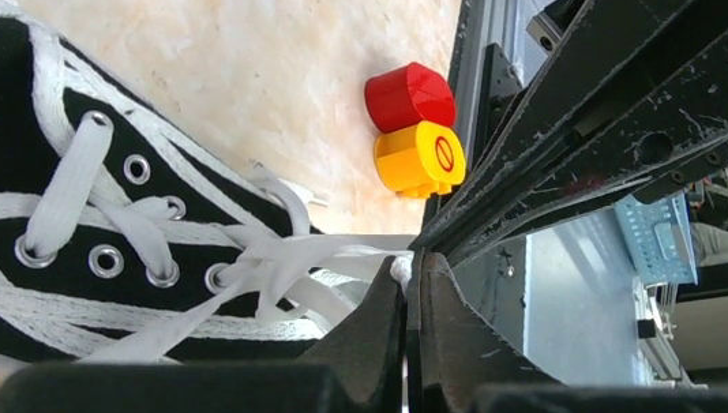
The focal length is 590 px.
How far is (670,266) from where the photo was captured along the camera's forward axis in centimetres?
85.4

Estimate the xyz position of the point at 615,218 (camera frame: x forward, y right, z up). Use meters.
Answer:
(0.859, 0.380, -0.019)

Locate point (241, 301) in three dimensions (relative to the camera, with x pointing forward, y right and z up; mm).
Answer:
(167, -33, -26)

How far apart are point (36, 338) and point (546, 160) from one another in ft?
0.435

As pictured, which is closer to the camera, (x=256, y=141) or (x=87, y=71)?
(x=87, y=71)

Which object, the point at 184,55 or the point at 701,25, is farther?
the point at 184,55

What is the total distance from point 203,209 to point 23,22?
69 millimetres

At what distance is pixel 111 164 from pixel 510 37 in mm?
553

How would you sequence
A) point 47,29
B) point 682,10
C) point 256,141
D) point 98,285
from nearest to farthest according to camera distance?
point 682,10 < point 98,285 < point 47,29 < point 256,141

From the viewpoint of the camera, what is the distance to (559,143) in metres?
0.156

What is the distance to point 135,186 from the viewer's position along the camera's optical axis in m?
0.174

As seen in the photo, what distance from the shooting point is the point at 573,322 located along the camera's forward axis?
0.598 m

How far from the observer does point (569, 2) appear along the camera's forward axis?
18.9 centimetres

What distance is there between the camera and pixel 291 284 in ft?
0.564

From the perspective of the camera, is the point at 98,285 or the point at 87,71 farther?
the point at 87,71

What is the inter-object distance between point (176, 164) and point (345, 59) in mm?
199

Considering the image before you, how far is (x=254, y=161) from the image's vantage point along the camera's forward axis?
27.9 centimetres

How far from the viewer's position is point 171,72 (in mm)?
250

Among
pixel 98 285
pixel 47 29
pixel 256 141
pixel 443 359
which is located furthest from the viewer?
pixel 256 141

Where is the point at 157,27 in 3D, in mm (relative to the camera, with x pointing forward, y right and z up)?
(249, -85, 74)

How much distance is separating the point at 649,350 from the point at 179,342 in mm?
846

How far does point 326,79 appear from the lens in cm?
34.1

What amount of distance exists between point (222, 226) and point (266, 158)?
11.8 cm
